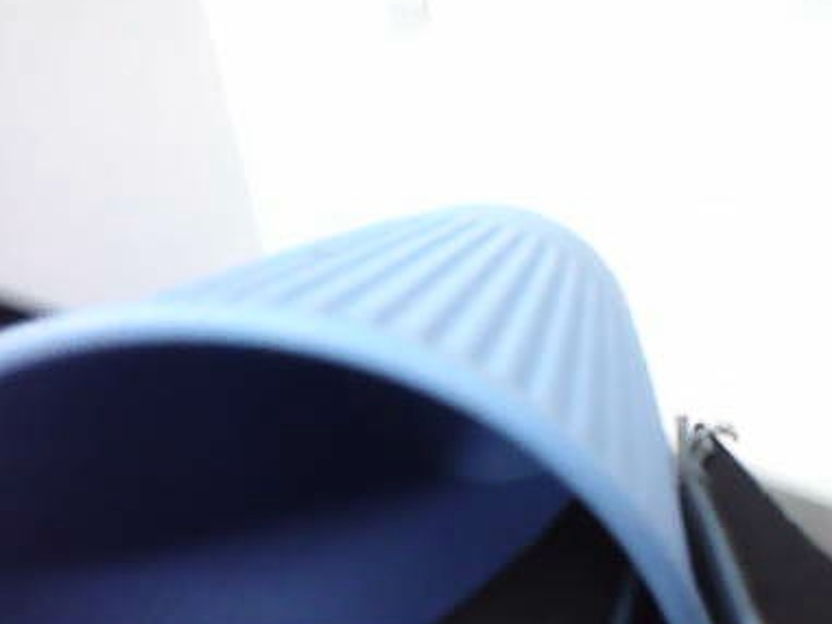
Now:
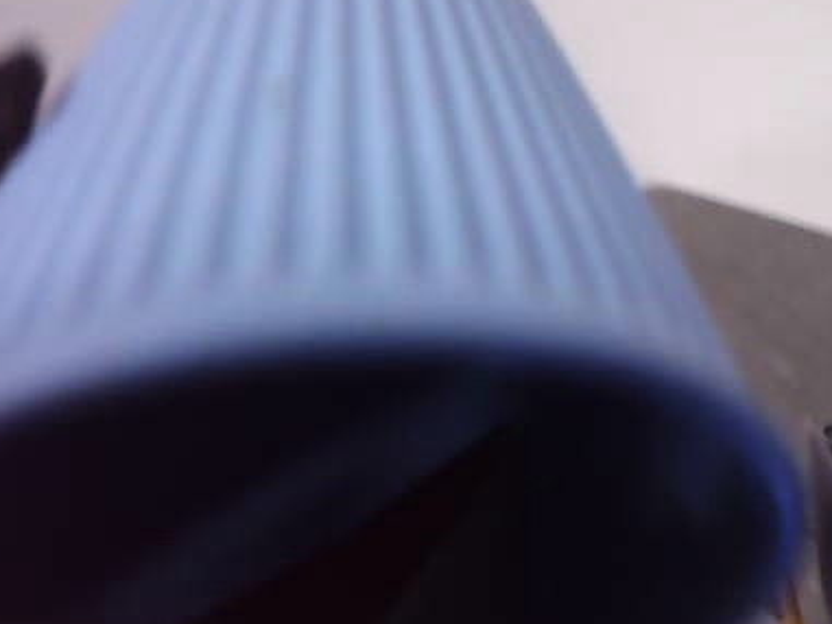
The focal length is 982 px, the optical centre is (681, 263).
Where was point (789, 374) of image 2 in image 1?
hidden
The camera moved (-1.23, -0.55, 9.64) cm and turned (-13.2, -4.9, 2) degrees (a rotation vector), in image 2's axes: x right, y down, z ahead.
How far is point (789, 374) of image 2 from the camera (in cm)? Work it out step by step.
Match in image 1: hidden, so can't triangulate
Depth by eye ≈ 78.2 cm
